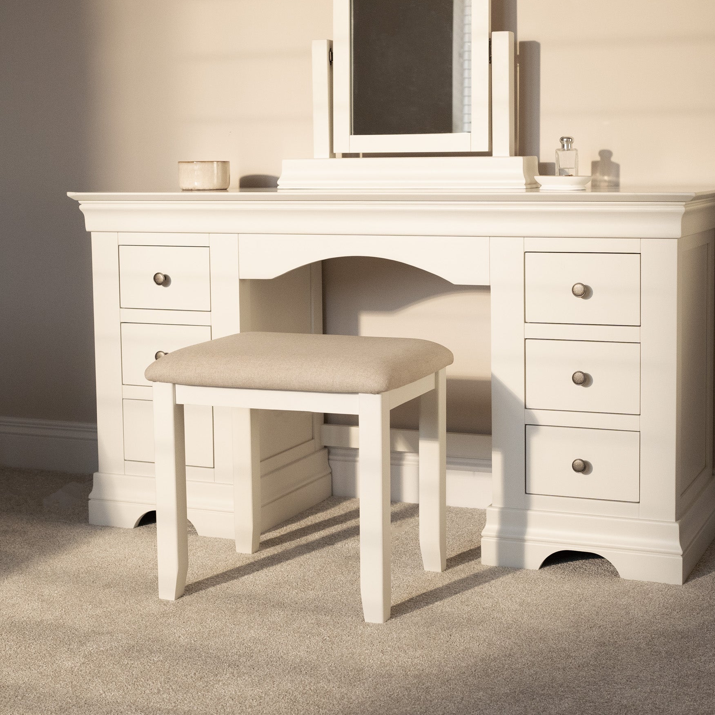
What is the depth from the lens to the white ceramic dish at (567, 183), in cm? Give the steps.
Edge pixels: (534, 177), (592, 177)
Real size across the line of sight ≈ 12.5 cm
Size in pixels = 592 - 534 = 58 px
Focal length ≈ 1010 px
Distance from the camera = focal length × real size / size in pixels = 1010 × 12.5 / 58 = 217.7 cm
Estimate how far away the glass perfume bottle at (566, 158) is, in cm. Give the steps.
Edge pixels: (566, 136), (567, 176)
Real size across the line of sight ≈ 9.2 cm
Size in pixels = √((567 - 566)² + (176 - 136)²) = 40 px
Distance from the camera = focal length × real size / size in pixels = 1010 × 9.2 / 40 = 232.3 cm
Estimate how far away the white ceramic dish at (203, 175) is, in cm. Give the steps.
Edge pixels: (178, 175), (229, 174)
Real size across the line of sight ≈ 13.0 cm
Size in pixels = √((229 - 178)² + (175 - 174)²) = 51 px
Distance from the camera = focal length × real size / size in pixels = 1010 × 13.0 / 51 = 257.5 cm
